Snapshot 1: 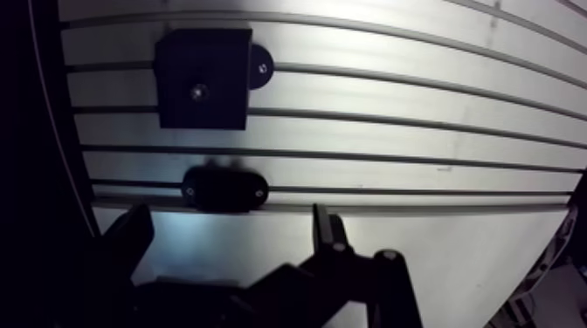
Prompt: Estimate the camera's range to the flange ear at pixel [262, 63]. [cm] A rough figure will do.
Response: 31 centimetres.

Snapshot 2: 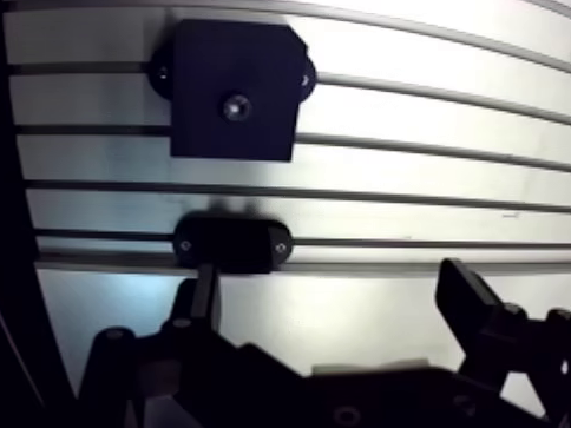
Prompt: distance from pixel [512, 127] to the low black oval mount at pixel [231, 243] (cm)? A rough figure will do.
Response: 27 centimetres.

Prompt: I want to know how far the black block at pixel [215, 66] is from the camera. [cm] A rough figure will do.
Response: 24 centimetres.

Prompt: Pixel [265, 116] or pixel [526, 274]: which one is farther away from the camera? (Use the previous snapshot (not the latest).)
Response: Pixel [526, 274].

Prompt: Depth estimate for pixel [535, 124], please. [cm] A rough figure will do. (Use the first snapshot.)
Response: 37 centimetres.

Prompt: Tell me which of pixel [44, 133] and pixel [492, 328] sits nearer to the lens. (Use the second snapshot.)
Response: Pixel [492, 328].

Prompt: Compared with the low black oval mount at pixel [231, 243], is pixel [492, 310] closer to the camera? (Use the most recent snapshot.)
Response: Yes.

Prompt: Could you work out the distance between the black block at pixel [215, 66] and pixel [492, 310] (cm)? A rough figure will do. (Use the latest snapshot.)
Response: 19 centimetres.

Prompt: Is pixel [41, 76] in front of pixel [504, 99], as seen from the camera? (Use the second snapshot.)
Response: Yes.

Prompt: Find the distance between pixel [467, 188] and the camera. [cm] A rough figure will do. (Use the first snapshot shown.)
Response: 43 centimetres.

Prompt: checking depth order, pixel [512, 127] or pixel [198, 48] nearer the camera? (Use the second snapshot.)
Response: Pixel [198, 48].

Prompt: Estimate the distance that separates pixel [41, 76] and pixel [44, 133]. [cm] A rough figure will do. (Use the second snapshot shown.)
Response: 5 centimetres.

